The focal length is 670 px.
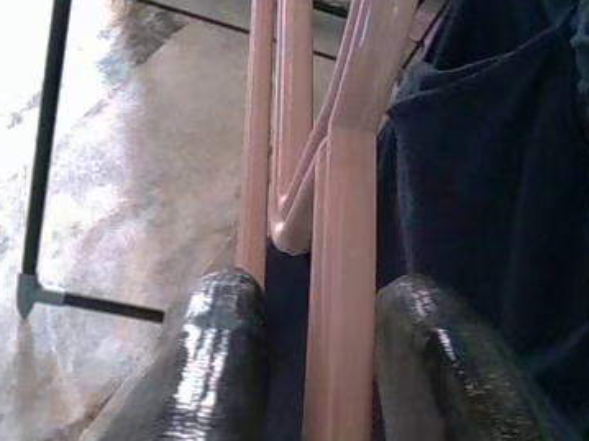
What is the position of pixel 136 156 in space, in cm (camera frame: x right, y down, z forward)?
(-23.4, -9.2, 98.8)

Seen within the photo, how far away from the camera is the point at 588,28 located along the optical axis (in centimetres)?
19.5

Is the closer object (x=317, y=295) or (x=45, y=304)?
(x=317, y=295)

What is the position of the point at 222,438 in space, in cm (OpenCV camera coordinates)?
(-0.7, 2.1, 6.2)

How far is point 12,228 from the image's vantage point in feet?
2.797

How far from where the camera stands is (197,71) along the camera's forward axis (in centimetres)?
112.8

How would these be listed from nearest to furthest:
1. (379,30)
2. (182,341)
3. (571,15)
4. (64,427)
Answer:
(182,341)
(379,30)
(571,15)
(64,427)

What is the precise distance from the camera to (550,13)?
8.18 inches

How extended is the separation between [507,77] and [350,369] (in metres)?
0.160

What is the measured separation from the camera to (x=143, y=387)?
7.4cm

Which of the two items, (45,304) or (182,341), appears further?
(45,304)

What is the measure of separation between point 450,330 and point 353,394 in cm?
1.5

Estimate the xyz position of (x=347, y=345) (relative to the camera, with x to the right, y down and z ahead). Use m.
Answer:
(0.007, 0.017, 0.088)

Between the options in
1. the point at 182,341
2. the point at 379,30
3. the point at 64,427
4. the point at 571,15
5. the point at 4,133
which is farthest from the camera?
the point at 4,133

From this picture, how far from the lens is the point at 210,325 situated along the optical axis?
0.275ft

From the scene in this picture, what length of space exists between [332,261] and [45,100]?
620 mm

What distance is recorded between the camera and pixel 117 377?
0.783 meters

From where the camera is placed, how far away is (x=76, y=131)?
977 mm

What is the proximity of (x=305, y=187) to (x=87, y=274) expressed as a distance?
780 millimetres

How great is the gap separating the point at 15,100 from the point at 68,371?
16.94 inches

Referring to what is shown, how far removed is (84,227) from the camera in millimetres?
891

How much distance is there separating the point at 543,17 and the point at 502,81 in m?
0.022

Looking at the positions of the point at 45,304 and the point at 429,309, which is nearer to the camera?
the point at 429,309
